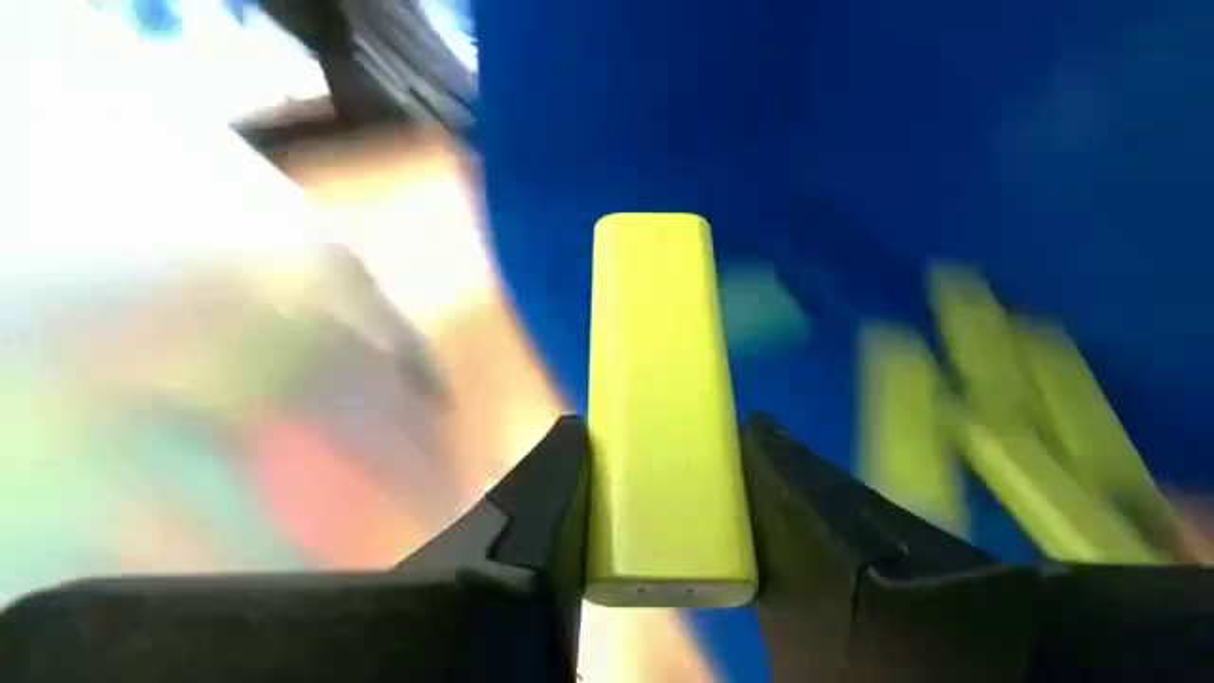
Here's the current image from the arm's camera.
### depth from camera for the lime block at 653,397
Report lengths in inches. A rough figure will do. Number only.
4

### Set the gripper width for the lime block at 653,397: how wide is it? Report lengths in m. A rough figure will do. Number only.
0.02

